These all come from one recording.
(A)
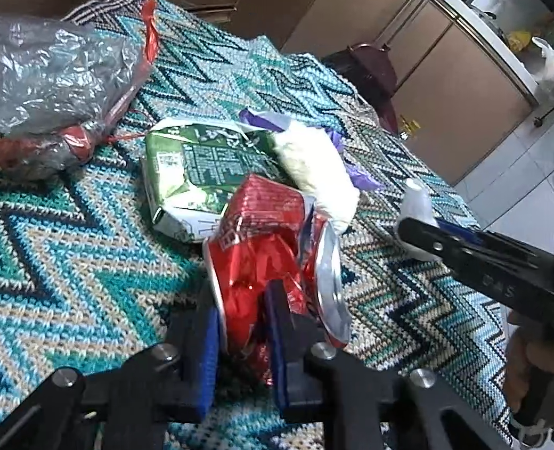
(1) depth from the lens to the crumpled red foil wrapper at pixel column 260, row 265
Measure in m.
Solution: 0.121
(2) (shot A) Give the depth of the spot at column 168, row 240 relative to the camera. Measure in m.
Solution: 0.159
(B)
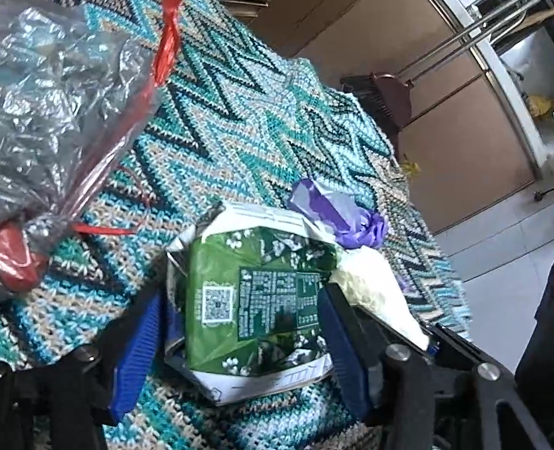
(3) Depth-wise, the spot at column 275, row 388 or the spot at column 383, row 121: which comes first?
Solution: spot at column 275, row 388
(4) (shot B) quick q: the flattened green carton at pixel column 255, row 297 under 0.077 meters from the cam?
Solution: Nope
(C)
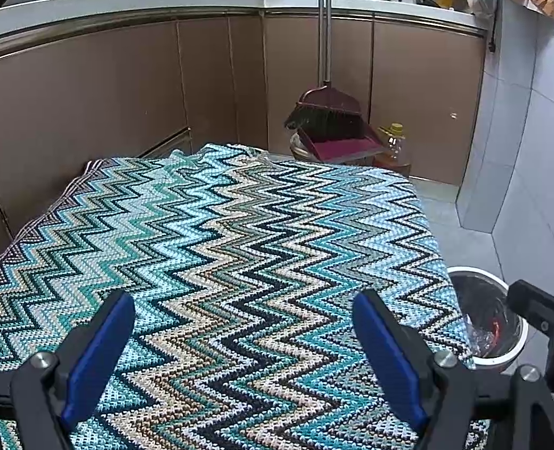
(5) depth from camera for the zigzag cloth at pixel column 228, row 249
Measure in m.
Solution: 0.370
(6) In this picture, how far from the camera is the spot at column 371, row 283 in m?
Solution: 0.325
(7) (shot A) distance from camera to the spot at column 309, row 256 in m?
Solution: 0.135
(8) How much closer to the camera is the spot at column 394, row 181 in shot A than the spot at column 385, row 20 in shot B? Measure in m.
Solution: 0.573
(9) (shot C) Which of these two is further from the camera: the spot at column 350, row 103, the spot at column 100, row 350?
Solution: spot at column 350, row 103
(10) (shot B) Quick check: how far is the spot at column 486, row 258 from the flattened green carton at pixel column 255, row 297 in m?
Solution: 1.190
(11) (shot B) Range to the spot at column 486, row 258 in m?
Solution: 1.013
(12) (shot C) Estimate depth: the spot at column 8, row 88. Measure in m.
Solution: 0.347
